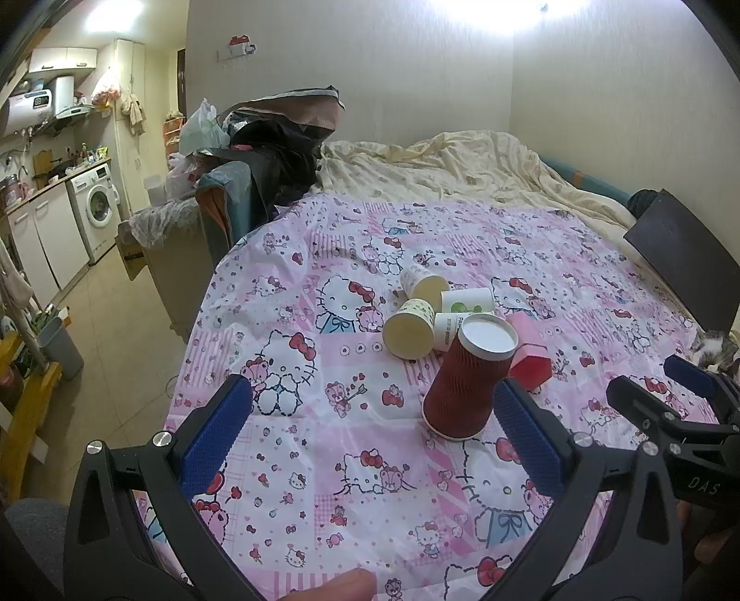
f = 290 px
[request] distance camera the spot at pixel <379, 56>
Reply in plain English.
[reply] 120.6 cm from the camera.
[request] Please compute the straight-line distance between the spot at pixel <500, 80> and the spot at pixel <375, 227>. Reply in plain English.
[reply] My estimate is 161.1 cm.
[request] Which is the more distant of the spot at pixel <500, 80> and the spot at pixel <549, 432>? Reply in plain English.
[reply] It's the spot at pixel <500, 80>.
